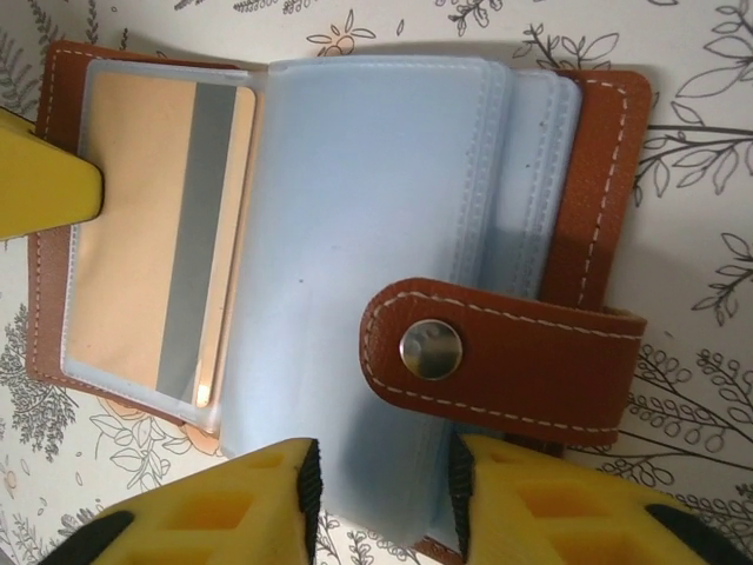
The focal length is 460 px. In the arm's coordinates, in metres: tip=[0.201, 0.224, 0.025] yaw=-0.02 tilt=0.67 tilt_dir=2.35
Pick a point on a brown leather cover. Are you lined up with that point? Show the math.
Brown leather cover: at (59, 120)
Where the gripper would land, going straight down: (386, 456)
Gap right in the image ≈ -0.107 m
Gap up in the image ≈ 0.087 m
Image right, in the arm's axes = (cos(yaw), sin(yaw)) = (cos(-0.02), sin(-0.02)) = (1.000, -0.020)
Image up, in the arm's axes = (-sin(yaw), cos(yaw)) = (0.020, 1.000)
Move = gap right * image right + gap up * image up = -0.107 * (1.000, -0.020) + 0.087 * (0.020, 1.000) = (-0.105, 0.089) m
Target = tip + move = (0.201, 0.224) + (-0.105, 0.089) = (0.096, 0.313) m
Distance to move = sqrt((-0.105)^2 + 0.089^2) = 0.138 m
Lined up (within 0.02 m)? 0.138 >= 0.02, so no
